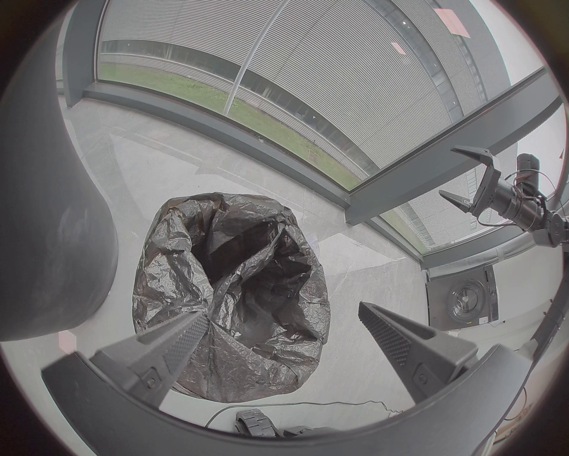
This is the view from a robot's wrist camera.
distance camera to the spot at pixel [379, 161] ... 57.0 centimeters
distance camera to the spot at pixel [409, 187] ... 46.2 centimeters
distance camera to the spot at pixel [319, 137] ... 53.6 centimeters
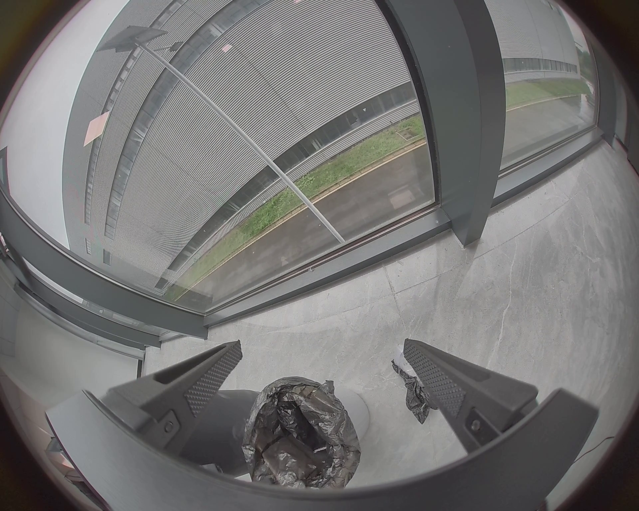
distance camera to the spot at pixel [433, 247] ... 48.7 centimeters
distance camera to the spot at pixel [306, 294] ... 68.9 centimeters
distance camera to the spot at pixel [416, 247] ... 51.5 centimeters
